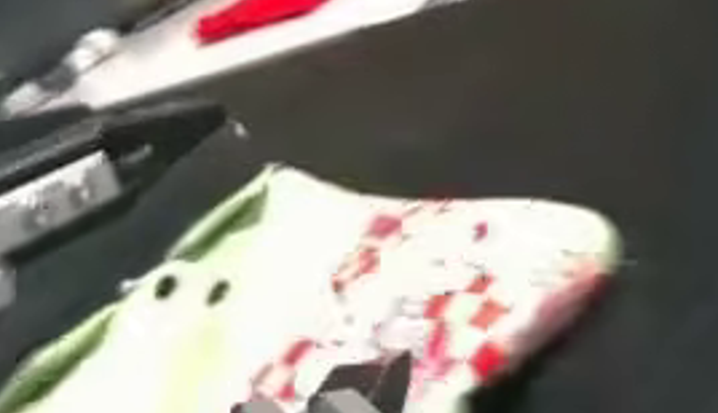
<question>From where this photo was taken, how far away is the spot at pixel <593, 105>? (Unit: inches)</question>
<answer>18.8in.</answer>
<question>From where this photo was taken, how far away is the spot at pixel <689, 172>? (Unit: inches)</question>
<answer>14.9in.</answer>
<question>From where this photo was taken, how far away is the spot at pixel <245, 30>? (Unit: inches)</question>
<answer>42.7in.</answer>
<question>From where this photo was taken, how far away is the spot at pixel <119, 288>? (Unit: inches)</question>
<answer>22.8in.</answer>
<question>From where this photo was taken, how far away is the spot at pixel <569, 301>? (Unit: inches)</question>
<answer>13.1in.</answer>
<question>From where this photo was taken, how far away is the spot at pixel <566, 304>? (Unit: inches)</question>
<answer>13.0in.</answer>
